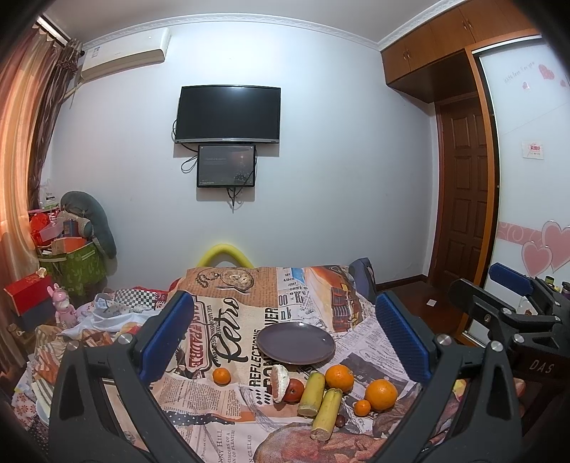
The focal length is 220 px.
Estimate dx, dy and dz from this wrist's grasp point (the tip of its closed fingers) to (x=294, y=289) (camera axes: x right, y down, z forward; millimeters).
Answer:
(32, 183, 644)

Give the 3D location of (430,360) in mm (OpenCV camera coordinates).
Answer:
(55, 50, 59)

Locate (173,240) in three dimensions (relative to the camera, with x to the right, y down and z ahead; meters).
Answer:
(-0.810, 0.083, 1.434)

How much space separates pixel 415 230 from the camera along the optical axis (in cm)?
199.4

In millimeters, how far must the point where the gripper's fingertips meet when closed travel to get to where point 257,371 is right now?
381

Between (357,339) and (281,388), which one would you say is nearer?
(281,388)

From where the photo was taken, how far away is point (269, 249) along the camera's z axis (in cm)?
162.9

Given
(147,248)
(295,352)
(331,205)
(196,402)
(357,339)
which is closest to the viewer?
(196,402)

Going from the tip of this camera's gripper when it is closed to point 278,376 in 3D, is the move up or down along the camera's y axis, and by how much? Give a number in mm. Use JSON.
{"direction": "down", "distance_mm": 228}

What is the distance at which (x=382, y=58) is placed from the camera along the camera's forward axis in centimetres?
156.0

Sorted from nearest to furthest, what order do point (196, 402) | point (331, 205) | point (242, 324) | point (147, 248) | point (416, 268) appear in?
point (196, 402) < point (242, 324) < point (147, 248) < point (331, 205) < point (416, 268)

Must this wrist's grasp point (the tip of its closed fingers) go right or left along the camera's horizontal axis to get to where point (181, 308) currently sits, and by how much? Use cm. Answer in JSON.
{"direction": "left", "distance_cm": 5.4}

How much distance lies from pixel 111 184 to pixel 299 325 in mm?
1606

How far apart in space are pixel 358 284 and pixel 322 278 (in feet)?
3.042

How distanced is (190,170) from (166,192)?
234mm

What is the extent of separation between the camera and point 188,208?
142.9 centimetres

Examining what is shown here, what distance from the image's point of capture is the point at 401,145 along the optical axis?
1777 mm

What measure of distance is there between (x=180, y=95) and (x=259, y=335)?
1.541m

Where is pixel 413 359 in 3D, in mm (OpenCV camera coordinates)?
(54, 55, 69)

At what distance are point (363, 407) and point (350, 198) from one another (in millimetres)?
1609

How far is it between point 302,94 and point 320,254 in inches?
50.78

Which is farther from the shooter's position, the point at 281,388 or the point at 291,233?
the point at 291,233

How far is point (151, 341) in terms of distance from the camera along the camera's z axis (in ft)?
0.227

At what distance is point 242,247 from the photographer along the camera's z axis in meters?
1.574

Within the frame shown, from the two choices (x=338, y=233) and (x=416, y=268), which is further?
(x=416, y=268)

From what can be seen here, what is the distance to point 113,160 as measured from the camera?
47.40 inches

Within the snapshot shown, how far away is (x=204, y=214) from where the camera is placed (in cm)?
146.6
